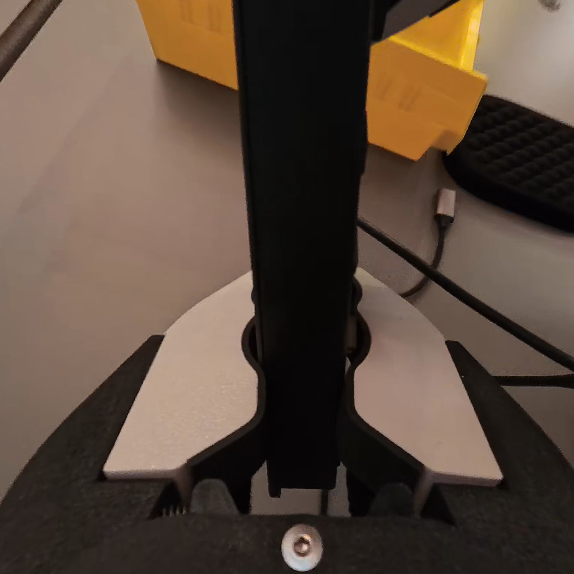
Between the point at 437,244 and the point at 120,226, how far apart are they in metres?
0.266

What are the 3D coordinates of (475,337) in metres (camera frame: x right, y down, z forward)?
(0.160, 0.044, 0.291)

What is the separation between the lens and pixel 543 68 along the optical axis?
0.430 meters

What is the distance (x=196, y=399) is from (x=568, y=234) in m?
0.413

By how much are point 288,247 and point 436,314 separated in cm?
25.9

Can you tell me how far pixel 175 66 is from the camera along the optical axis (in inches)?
13.46

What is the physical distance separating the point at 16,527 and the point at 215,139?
314mm

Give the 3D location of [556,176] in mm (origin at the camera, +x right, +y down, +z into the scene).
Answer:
(270, -110, 343)

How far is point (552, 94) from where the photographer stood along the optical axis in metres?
0.415

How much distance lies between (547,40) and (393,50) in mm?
361

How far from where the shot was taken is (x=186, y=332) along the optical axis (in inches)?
3.78

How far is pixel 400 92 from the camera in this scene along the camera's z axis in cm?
28.4

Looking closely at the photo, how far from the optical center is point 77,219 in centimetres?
27.7

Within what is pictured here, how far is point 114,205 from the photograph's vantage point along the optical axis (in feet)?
0.936

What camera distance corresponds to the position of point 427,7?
0.099m

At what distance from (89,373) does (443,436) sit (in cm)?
23.8

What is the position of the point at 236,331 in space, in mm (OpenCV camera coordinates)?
(-13, 12, 96)

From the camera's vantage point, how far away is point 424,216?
0.326 metres
